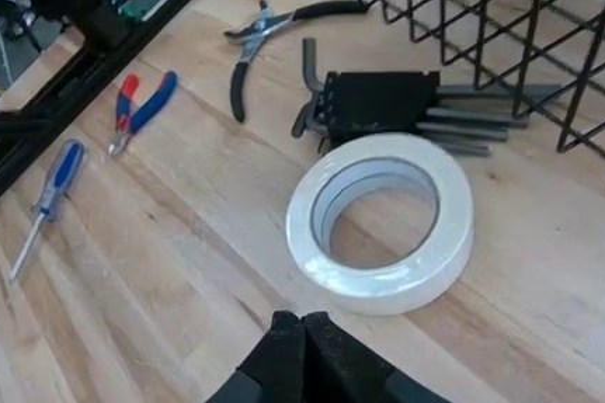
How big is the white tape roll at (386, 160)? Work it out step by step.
Real span ~ 11.3 cm
Edges: (287, 223), (472, 223)
Apparent span = 472 - 287 = 185 px
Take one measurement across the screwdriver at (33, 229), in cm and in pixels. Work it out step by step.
Real span ~ 16.5 cm
Edges: (8, 280), (78, 141)
Apparent span = sqrt((78 - 8)**2 + (280 - 141)**2) = 156 px
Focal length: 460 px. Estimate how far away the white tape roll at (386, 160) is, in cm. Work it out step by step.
Depth = focal length * real span / apparent span = 460 * 11.3 / 185 = 28.1 cm
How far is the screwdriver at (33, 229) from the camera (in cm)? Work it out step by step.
Depth = focal length * real span / apparent span = 460 * 16.5 / 156 = 48.7 cm
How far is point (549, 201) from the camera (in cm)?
27.9
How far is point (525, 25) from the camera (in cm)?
33.8
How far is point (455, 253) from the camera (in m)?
0.254
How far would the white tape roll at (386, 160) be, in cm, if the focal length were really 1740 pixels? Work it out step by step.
Depth = focal length * real span / apparent span = 1740 * 11.3 / 185 = 106.3 cm
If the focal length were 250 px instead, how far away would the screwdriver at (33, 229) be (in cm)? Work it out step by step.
Depth = focal length * real span / apparent span = 250 * 16.5 / 156 = 26.4 cm
